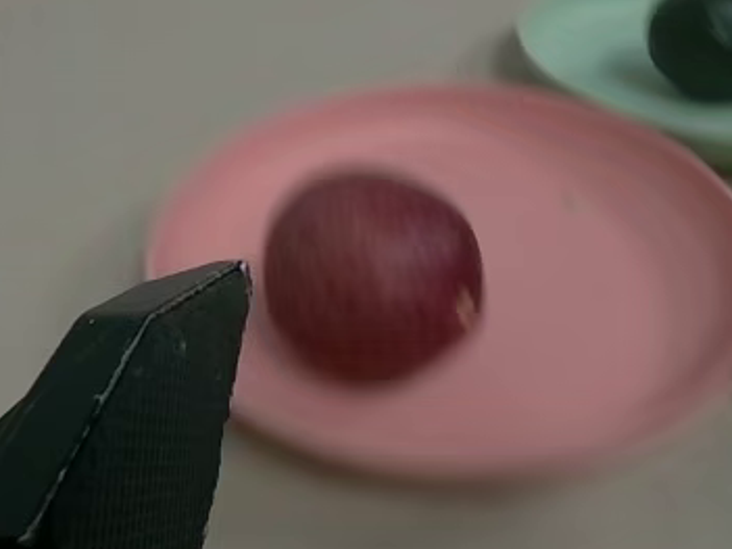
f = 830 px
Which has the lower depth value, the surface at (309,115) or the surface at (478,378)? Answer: surface at (478,378)
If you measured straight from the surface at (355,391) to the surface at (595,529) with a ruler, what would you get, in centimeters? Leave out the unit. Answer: 7.2
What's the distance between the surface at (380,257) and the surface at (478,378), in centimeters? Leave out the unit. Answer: 4.9
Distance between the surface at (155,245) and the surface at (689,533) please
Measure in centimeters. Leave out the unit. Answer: 17.2
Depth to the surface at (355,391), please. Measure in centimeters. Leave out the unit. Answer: 22.9
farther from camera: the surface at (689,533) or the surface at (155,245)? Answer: surface at (155,245)
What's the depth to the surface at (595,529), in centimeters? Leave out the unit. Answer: 20.1
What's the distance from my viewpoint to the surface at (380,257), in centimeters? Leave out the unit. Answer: 21.2
